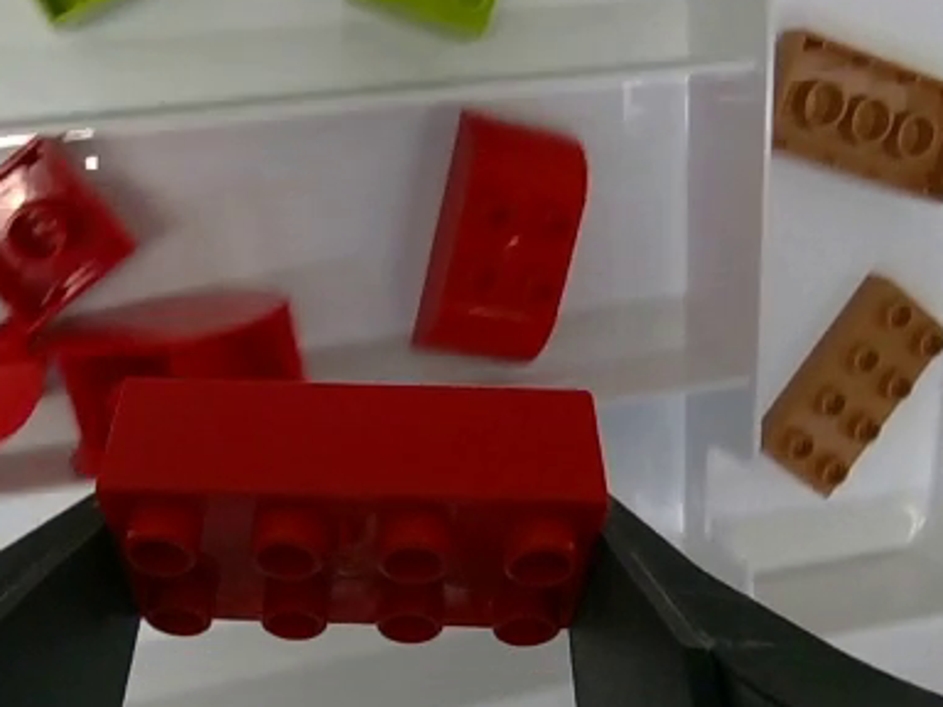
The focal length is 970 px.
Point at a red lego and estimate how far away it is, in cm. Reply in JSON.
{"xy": [295, 506], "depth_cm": 12.2}
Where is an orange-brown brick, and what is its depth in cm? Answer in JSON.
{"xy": [863, 369], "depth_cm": 28.8}
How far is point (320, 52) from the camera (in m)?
0.234
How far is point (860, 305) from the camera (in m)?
0.287
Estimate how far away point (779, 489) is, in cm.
30.6
